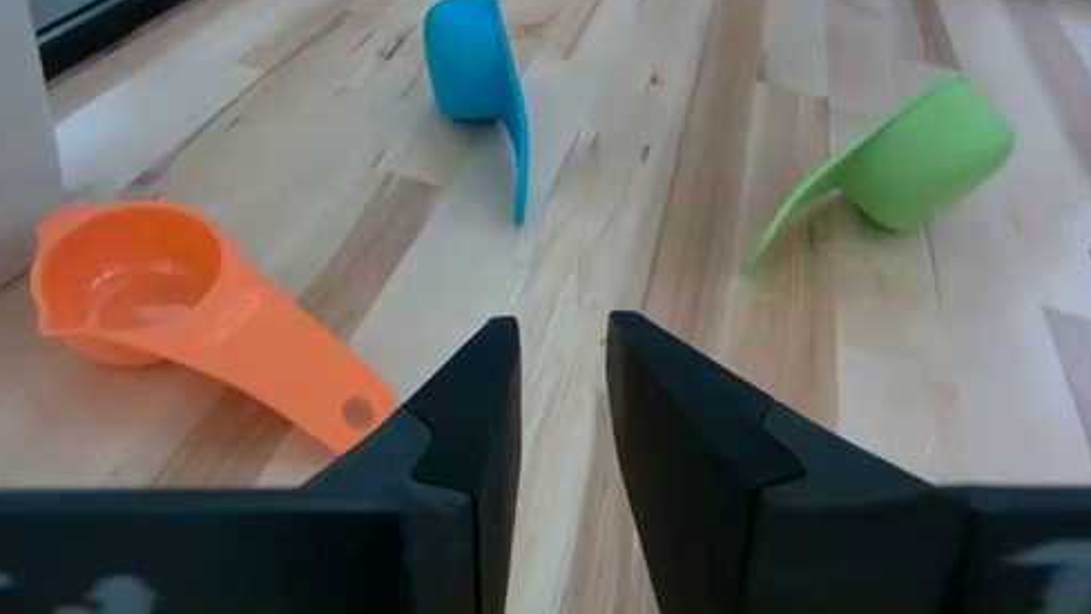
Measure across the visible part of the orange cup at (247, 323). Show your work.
Actual size ≈ 12.4 cm
Edge pixels: (38, 243), (375, 373)
Size in pixels = √((375 − 38)² + (373 − 243)²) = 361 px
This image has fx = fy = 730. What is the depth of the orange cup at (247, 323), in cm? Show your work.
Distance = focal length × actual size / size in pixels = 730 × 12.4 / 361 = 25.1 cm
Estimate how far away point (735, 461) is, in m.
0.06
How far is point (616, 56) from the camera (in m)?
0.45
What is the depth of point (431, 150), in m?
0.36
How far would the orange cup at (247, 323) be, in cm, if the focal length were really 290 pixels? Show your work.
Distance = focal length × actual size / size in pixels = 290 × 12.4 / 361 = 10.0 cm
